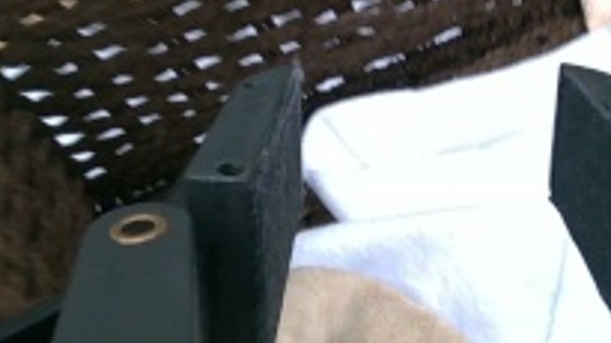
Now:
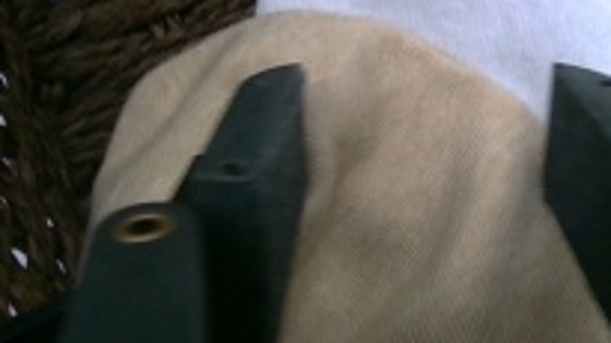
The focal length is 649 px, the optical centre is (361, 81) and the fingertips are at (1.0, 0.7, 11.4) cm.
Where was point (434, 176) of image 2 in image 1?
out of view
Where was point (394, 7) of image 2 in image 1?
[374, 269]
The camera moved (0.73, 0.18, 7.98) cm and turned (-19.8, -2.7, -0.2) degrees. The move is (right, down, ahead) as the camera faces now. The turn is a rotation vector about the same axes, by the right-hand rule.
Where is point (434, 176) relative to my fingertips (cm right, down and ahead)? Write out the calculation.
Match in image 1: out of view, so can't triangulate
Estimated depth ≈ 10.9 cm
Right of the camera = (x - centre x) × depth / focal length = (434 - 361) × 10.9 / 649 = 1.2 cm
Down from the camera = (y - centre y) × depth / focal length = (176 - 81) × 10.9 / 649 = 1.6 cm
Offset = (right, down, depth) - fingertips = (1.2, 1.6, 10.9) - (1.0, 0.7, 11.4) = (0.2, 0.9, -0.5) cm
Between the fingers? yes
